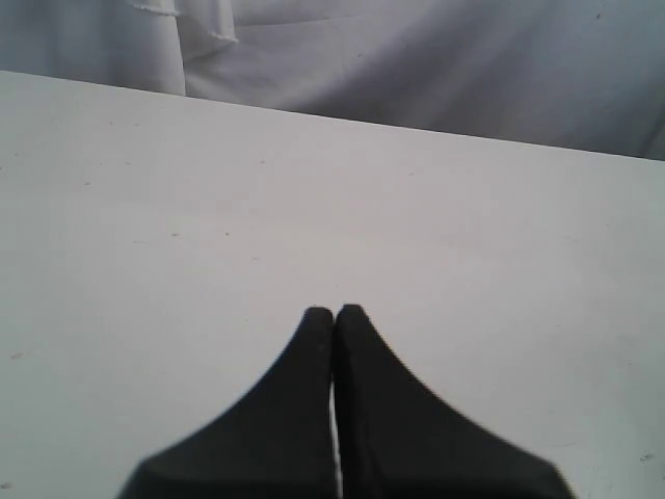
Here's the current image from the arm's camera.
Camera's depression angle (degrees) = 37 deg
